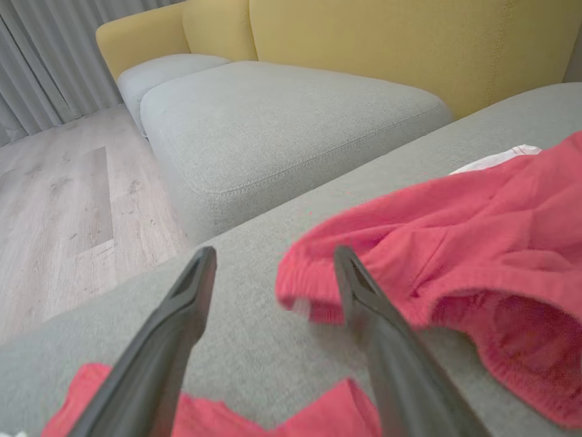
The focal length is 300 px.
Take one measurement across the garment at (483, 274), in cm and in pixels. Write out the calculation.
Real size ≈ 14.2 cm
Edge pixels: (451, 174), (524, 400)
Size in the image = √((524 - 451)² + (400 - 174)²) = 237 px
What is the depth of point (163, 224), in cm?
104.0
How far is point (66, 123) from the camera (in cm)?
276.7
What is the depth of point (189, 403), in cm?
15.7
